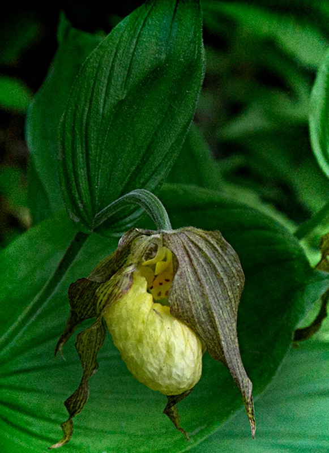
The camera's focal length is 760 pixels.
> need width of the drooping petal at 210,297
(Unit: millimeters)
19 millimetres
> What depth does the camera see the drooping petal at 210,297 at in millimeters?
188 millimetres
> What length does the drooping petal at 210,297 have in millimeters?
54 millimetres
